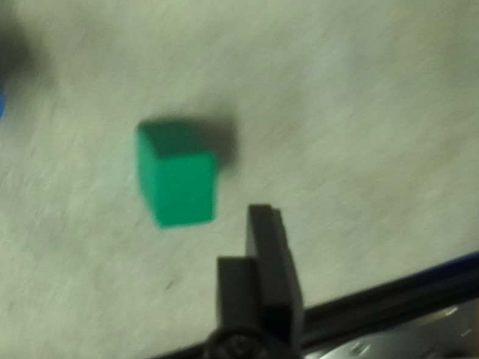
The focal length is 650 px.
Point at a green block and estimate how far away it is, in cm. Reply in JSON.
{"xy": [175, 159], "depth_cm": 28.2}
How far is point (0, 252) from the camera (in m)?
0.33
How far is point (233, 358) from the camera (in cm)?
10.4
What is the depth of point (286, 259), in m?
0.13
